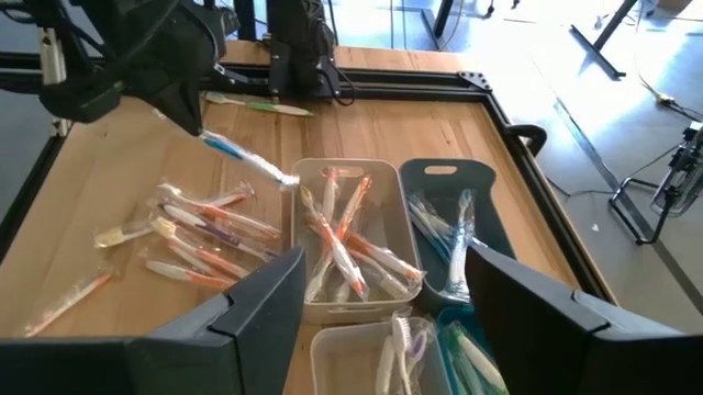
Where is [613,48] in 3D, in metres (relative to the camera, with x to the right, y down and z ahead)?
(2.079, -1.209, 2.867)

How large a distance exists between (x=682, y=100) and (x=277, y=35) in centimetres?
316.2

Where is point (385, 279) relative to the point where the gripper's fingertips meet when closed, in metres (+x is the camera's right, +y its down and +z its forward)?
(0.018, 0.070, 0.274)

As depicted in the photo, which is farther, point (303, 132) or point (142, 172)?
point (303, 132)

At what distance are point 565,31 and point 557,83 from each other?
0.890 metres

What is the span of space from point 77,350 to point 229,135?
58.0 cm

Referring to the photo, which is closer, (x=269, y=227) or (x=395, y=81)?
(x=269, y=227)

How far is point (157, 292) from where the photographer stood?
0.403 meters

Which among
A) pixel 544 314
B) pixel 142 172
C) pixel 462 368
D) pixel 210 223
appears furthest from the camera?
pixel 142 172

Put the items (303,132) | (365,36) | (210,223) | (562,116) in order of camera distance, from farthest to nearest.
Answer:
(365,36)
(562,116)
(303,132)
(210,223)

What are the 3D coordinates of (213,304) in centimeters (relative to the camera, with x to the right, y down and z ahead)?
(-2.8, 2.1, 6.8)

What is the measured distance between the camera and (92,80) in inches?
10.53

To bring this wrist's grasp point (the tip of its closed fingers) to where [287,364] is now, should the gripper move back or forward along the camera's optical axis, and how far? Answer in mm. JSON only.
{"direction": "back", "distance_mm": 22}

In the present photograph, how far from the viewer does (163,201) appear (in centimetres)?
46.7

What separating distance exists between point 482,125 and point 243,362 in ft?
2.280

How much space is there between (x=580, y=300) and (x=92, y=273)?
0.490m

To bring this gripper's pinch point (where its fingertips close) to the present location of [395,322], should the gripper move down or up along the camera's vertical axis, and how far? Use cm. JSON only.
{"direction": "down", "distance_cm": 10.1}

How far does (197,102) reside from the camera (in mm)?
346

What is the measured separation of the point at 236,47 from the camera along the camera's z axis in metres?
0.721

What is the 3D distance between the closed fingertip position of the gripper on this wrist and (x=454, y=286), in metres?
0.294

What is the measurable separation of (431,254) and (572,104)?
7.826ft

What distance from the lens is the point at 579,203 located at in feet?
5.824

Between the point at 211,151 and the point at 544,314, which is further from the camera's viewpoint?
the point at 211,151

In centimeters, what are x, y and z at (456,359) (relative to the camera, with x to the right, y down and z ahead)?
(10.2, 16.9, 36.7)

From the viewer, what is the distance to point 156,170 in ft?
1.667

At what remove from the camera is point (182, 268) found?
0.417 m

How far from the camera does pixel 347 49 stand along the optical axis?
2.566 feet
